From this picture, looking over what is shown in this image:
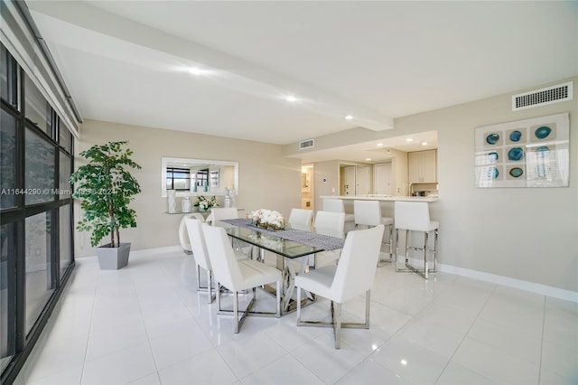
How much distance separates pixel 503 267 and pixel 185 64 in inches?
173

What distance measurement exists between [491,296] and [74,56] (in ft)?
16.4

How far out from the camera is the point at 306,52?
2191 millimetres

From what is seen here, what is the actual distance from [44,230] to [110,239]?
1868 mm

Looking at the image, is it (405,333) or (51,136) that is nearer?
(405,333)

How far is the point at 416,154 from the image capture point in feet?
23.7

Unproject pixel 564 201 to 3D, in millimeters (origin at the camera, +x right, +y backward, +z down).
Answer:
(3137, -2781, 108)

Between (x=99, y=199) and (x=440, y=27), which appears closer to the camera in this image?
(x=440, y=27)

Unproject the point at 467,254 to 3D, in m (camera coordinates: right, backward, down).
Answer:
(2.55, -3.49, 0.89)

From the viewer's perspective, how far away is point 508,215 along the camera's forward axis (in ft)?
10.3

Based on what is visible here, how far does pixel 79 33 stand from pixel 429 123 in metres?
4.21

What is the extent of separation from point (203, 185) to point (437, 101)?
4.50 meters

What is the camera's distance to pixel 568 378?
1.62 metres

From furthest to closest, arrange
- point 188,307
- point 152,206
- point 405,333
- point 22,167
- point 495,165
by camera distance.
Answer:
point 152,206 → point 495,165 → point 188,307 → point 405,333 → point 22,167

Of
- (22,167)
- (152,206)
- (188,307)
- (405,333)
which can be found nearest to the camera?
(22,167)

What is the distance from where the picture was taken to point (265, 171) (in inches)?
247

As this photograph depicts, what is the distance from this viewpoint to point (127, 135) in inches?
175

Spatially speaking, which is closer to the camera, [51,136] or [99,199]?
[51,136]

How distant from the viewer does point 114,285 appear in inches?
124

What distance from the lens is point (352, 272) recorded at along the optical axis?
6.18 ft

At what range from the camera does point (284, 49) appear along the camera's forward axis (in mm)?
2135

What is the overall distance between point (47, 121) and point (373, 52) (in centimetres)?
345

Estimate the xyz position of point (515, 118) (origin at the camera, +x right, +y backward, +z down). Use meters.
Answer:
(2.85, -3.07, -0.93)
